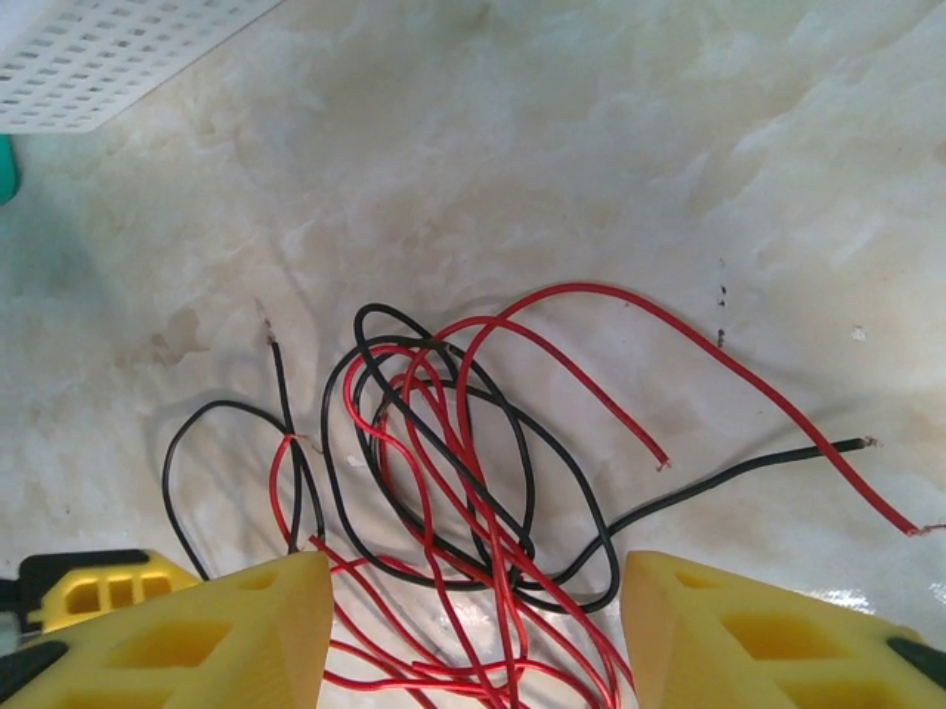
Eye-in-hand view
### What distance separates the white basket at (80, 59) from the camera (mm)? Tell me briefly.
The camera depth at the white basket is 243 millimeters.

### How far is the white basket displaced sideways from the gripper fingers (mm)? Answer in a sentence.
The side offset from the fingertips to the white basket works out to 165 millimeters left.

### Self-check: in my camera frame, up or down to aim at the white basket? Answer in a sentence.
Aiming the end effector at the white basket requires, in the camera image, a move up.

